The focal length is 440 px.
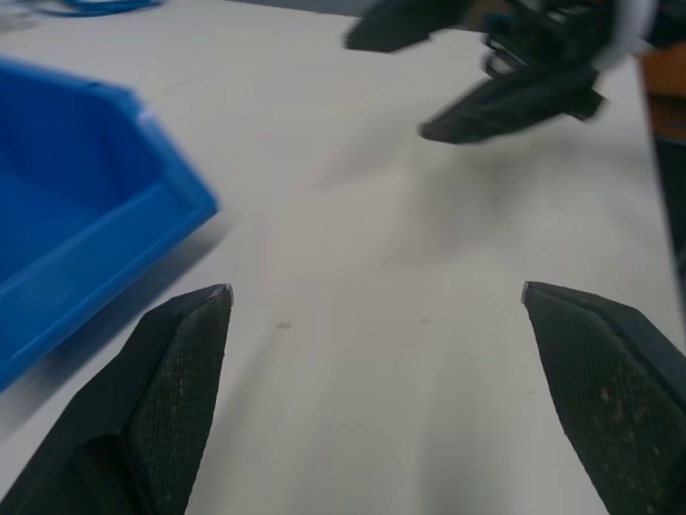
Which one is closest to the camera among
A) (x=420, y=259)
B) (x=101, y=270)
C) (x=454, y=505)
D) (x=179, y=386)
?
(x=179, y=386)

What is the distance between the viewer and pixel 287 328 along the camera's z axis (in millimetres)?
194

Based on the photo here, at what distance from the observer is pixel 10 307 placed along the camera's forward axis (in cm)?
14.6

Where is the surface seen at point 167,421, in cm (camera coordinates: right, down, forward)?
(-2.7, 2.5, 6.6)

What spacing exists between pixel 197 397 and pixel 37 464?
28mm

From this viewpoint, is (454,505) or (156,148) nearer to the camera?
(454,505)

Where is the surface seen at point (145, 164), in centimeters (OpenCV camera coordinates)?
(-9.3, -4.4, 20.6)

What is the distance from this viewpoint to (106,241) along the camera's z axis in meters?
0.172

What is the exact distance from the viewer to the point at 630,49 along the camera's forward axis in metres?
0.196

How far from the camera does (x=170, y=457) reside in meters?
0.067

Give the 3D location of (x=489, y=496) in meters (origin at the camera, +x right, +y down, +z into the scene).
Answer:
(0.047, 0.076, 0.138)

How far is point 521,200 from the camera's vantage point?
27.2 centimetres

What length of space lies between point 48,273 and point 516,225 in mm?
228

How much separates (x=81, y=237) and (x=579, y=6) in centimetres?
22.6

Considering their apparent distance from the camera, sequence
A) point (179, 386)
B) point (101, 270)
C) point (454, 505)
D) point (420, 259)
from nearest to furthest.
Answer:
1. point (179, 386)
2. point (454, 505)
3. point (101, 270)
4. point (420, 259)

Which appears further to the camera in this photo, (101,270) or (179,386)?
(101,270)

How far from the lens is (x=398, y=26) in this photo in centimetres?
21.9

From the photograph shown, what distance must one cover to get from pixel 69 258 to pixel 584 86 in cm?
21.4

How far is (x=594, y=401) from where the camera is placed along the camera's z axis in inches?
2.97

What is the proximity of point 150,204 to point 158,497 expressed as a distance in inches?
5.85

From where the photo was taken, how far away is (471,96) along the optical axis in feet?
0.574

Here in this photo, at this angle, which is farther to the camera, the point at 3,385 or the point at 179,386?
the point at 3,385

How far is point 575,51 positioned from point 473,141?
0.065 meters
